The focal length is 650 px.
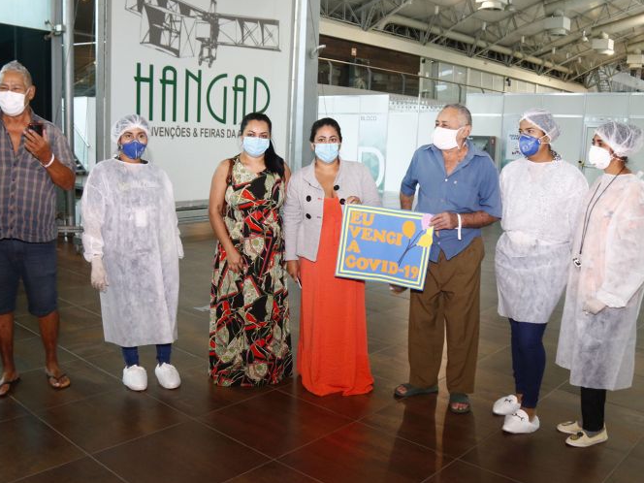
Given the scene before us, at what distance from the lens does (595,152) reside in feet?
9.70

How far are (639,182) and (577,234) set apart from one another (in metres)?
0.34

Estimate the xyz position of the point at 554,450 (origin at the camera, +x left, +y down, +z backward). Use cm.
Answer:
(-110, 99, -306)

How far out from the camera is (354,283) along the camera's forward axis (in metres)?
3.56

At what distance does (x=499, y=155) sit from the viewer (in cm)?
1608

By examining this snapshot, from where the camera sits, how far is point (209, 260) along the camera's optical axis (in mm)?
7622

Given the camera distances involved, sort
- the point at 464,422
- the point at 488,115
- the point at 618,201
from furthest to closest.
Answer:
the point at 488,115
the point at 464,422
the point at 618,201

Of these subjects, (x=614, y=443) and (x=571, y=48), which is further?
(x=571, y=48)

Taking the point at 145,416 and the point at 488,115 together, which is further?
the point at 488,115

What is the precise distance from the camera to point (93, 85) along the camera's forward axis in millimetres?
7886

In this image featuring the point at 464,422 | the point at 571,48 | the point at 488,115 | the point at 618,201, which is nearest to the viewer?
the point at 618,201

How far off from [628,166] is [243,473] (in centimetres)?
220

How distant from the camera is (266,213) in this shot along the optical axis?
3580 mm

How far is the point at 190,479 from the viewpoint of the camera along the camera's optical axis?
2661 millimetres

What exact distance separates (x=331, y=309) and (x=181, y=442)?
1.05 metres

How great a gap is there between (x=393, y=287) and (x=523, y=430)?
3.14 ft

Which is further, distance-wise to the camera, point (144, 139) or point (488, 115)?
point (488, 115)

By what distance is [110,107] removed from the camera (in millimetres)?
7666

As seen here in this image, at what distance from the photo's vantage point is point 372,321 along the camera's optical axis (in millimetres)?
5255

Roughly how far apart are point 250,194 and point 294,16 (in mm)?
6841

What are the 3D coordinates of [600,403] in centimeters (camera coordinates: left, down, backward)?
(-132, 77, -307)

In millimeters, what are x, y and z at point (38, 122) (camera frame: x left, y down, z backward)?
(1459, -611, -3307)

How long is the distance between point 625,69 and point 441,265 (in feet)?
117
